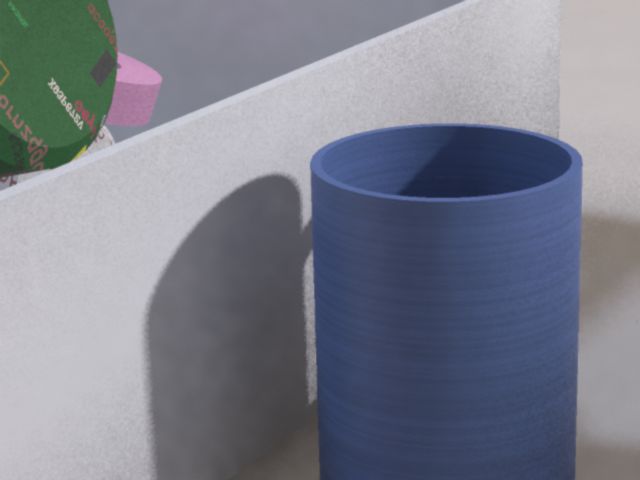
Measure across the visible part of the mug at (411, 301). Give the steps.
Actual size ≈ 7.7 cm
Edge pixels: (314, 301), (578, 301)
Size in pixels = 578 - 314 = 264 px
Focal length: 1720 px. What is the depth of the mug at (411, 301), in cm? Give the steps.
Distance from the camera = focal length × actual size / size in pixels = 1720 × 7.7 / 264 = 50.2 cm
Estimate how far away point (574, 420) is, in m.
0.52
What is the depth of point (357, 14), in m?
0.76
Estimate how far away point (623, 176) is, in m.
0.83
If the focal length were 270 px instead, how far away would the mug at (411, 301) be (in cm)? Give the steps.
Distance from the camera = focal length × actual size / size in pixels = 270 × 7.7 / 264 = 7.9 cm
